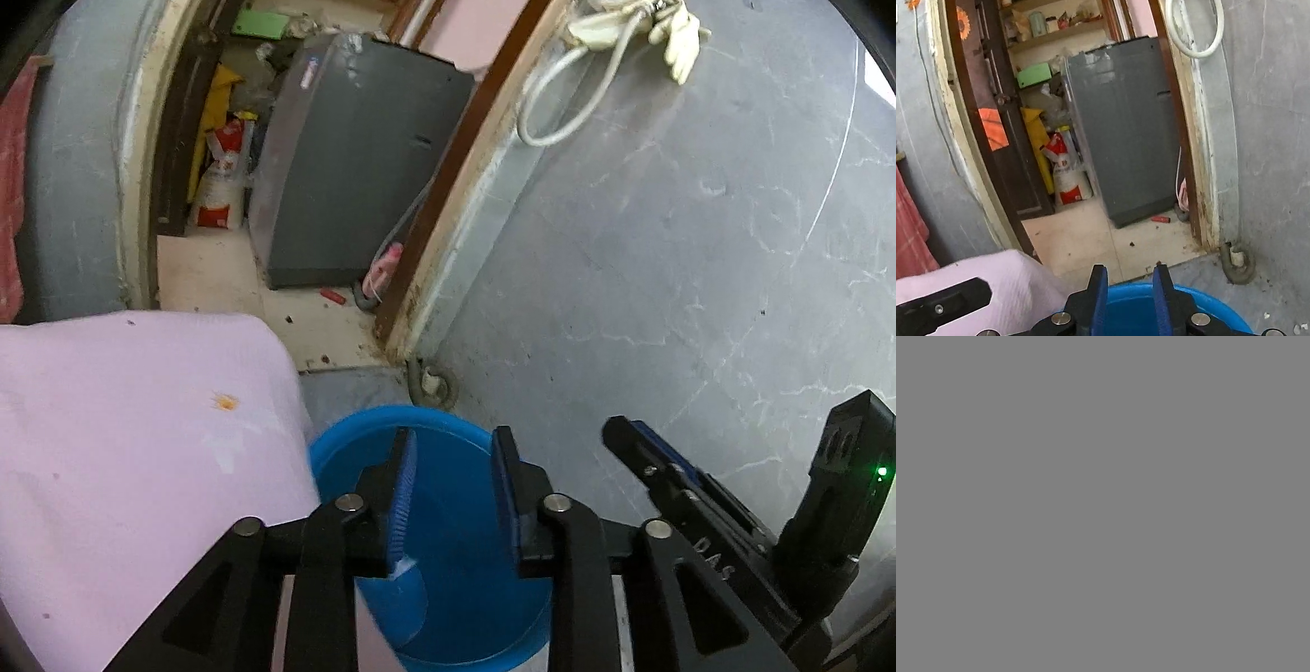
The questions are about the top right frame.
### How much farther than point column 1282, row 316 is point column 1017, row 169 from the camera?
101.9 cm

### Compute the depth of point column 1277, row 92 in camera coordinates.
46.8 cm

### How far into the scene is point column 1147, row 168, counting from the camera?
114.0 cm

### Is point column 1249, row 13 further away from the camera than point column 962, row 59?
nope

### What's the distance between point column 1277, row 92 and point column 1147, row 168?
73.1 cm

